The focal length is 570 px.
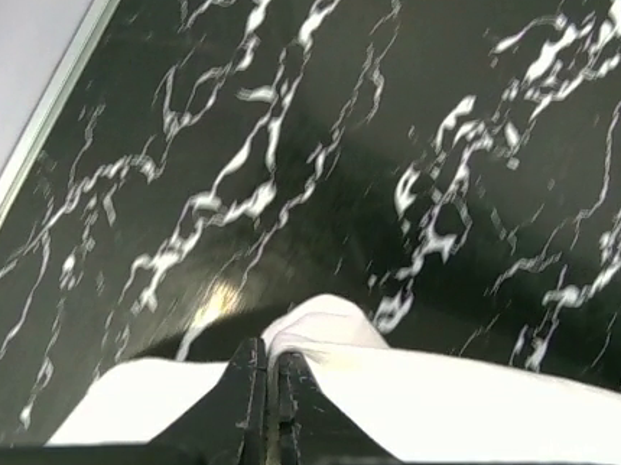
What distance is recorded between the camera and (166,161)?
35.5cm

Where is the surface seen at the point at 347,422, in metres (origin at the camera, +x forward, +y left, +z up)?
(0.091, -0.006, -0.032)

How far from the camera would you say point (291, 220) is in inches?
13.78

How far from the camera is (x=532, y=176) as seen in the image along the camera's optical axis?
34.5 centimetres

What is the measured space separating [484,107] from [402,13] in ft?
0.246

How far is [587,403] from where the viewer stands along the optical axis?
28.7 cm

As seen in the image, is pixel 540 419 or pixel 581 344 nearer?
pixel 540 419

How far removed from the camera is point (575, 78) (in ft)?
1.137

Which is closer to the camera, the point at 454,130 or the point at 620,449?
the point at 620,449

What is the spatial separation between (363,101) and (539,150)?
10.9cm

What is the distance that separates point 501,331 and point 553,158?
0.108 meters

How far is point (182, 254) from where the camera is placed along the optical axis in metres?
0.352

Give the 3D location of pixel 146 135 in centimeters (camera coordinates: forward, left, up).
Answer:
(35.6, 10.4, 6.1)

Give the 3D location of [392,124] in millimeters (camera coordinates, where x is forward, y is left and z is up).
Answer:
(350, -49, 64)

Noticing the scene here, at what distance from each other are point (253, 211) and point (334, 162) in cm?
5.8

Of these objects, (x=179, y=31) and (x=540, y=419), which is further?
(x=179, y=31)

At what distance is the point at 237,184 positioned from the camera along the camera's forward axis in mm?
353

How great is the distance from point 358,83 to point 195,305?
0.170 m

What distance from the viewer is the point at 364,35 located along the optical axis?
35.3 cm

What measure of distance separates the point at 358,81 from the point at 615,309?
8.11 inches

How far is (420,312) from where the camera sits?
34.4 cm
